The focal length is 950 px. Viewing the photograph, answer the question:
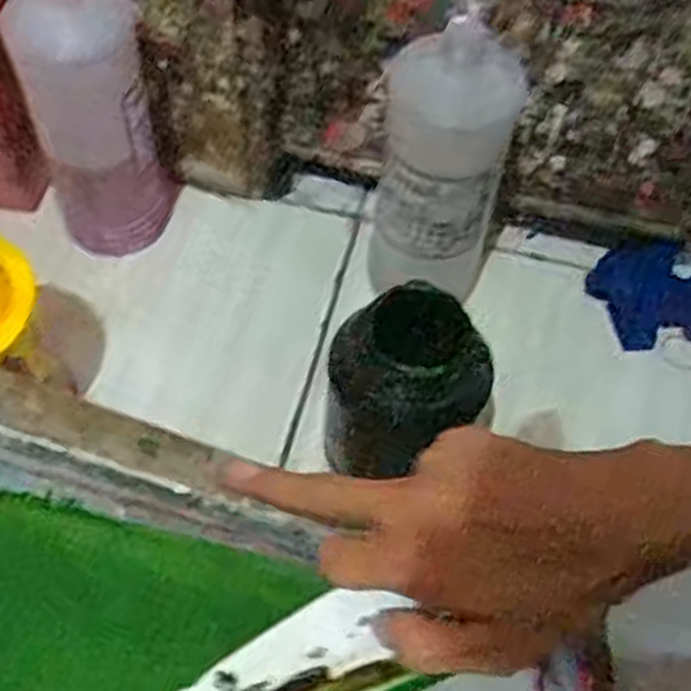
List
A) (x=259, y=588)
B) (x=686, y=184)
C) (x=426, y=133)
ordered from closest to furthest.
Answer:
(x=259, y=588), (x=426, y=133), (x=686, y=184)

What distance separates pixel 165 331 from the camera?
72.1 centimetres

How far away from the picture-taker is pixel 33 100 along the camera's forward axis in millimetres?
618

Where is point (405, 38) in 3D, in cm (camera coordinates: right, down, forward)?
(3.9, -20.4, 63.4)

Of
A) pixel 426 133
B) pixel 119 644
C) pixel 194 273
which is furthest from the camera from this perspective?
pixel 194 273

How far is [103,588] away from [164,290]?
34.5 cm

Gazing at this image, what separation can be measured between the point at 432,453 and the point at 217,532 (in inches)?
4.82

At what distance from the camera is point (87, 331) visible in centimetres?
69.6

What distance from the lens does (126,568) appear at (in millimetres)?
433

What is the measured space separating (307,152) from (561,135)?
19.4 centimetres

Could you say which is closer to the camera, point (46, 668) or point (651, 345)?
point (46, 668)

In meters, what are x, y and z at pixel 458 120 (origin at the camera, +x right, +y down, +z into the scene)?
(0.066, -0.132, 0.562)

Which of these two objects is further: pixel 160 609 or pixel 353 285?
pixel 353 285

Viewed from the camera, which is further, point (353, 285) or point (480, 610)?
point (353, 285)

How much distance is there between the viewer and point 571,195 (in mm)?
699

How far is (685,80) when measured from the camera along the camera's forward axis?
1.957 feet

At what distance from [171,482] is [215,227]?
38.0 cm

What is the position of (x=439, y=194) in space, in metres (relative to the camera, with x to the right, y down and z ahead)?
(0.059, -0.096, 0.605)

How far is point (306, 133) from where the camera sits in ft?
2.34

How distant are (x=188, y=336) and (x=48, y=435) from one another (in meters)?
0.34

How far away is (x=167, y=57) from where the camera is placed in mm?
654

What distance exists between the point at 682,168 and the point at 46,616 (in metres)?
0.49

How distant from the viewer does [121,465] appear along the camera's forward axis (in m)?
0.41
